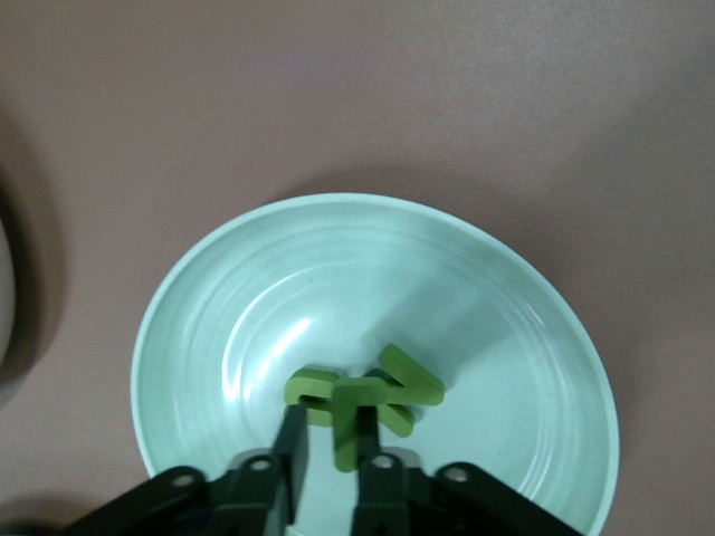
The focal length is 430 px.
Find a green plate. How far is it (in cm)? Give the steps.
Position in the image: (316, 281)
Opposite edges: (144, 318), (607, 381)
Size in the image = √((607 − 144)² + (381 − 318)²) = 467 px
True size ≈ 18.7 cm
Distance = focal length × true size / size in the image = 430 × 18.7 / 467 = 17.2 cm
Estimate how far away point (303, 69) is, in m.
0.181
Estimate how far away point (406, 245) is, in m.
0.176
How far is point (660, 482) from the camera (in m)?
0.190
